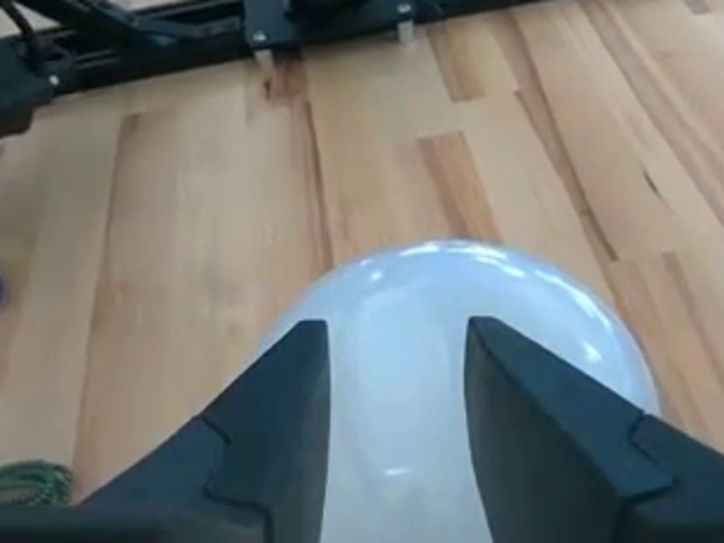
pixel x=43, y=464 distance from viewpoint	352 millimetres
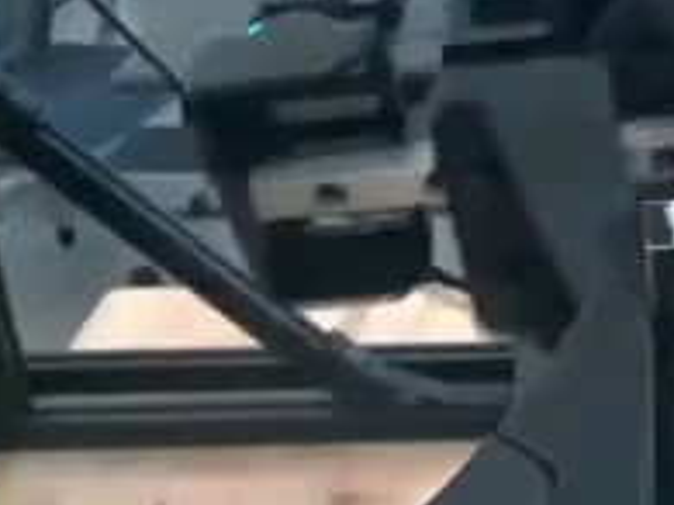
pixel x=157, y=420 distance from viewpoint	681 millimetres
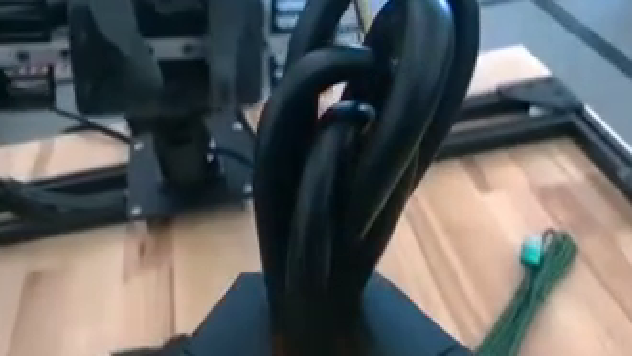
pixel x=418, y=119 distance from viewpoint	83 millimetres
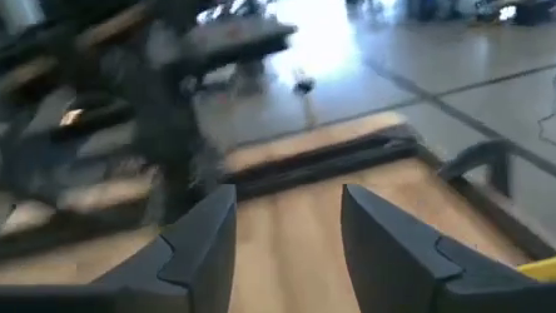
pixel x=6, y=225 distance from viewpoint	684 millimetres
